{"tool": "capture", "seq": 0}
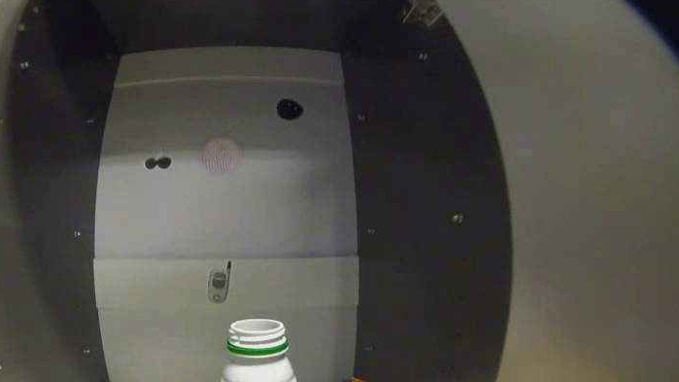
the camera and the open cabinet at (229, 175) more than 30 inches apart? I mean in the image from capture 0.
no

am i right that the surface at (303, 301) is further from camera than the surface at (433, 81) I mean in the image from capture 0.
yes

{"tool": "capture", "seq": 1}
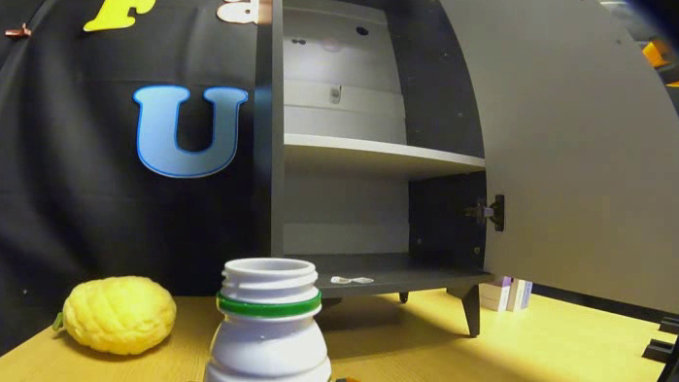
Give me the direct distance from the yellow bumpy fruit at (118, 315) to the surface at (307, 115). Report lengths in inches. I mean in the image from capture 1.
23.0 inches

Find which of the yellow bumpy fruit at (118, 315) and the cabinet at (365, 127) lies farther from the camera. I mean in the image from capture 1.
the cabinet

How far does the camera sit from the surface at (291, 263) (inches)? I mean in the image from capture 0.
14.8 inches

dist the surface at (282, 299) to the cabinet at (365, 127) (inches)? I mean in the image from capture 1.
26.5 inches

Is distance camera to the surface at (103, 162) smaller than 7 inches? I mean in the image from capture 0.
no

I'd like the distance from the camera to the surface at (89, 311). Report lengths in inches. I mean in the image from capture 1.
11.9 inches

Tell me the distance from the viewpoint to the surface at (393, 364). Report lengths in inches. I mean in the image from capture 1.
15.2 inches

